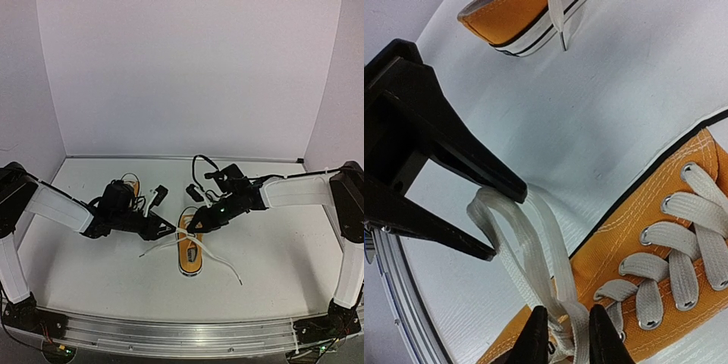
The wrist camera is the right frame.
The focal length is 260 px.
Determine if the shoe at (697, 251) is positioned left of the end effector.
no
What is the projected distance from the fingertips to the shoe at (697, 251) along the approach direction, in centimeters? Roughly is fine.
1 cm
